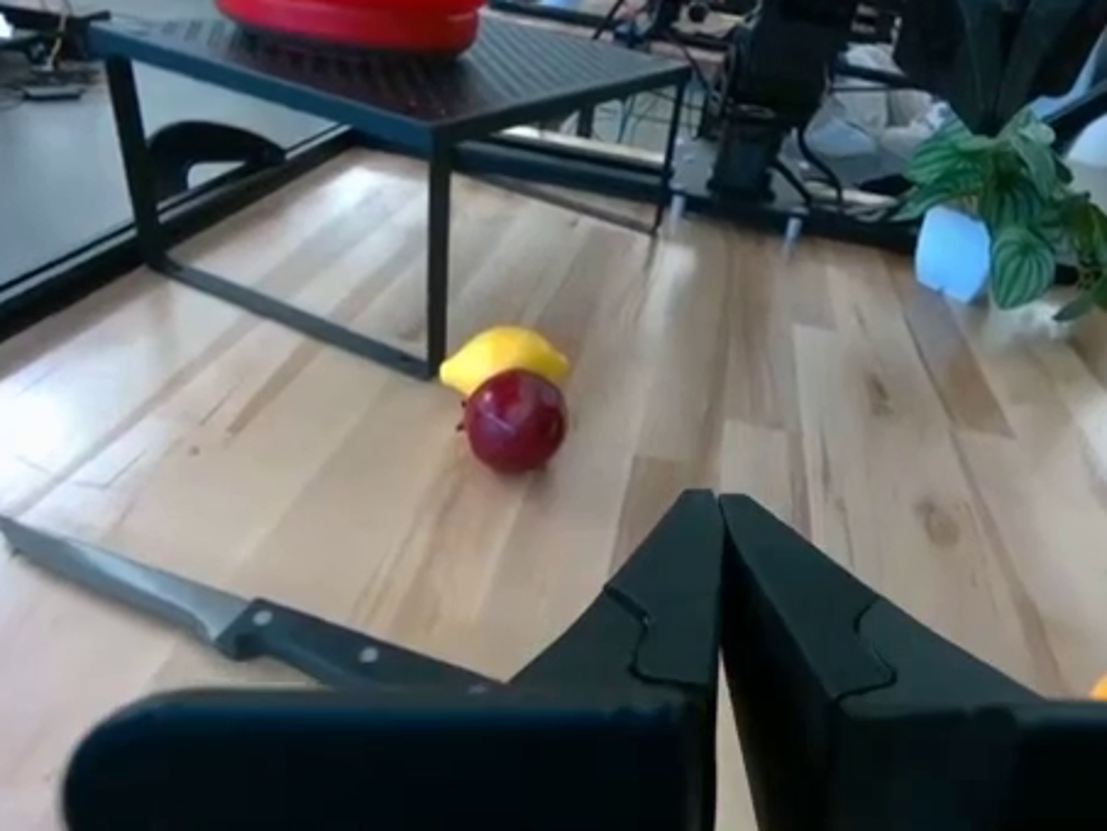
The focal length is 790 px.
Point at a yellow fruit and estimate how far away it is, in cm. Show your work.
Location: (504, 348)
Endpoints: (444, 365), (561, 352)
Span in pixels = sqrt((561 - 444)**2 + (365 - 352)**2) = 118 px
Real span ~ 6.0 cm
Depth = focal length * real span / span in pixels = 790 * 6.0 / 118 = 40.2 cm
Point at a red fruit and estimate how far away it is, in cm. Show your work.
Location: (516, 409)
Endpoints: (515, 370), (515, 472)
Span in pixels = 472 - 370 = 102 px
Real span ~ 4.7 cm
Depth = focal length * real span / span in pixels = 790 * 4.7 / 102 = 36.4 cm
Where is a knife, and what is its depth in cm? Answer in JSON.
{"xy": [255, 629], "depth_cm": 26.2}
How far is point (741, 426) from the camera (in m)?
0.44
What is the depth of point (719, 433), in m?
0.43
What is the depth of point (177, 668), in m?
0.26
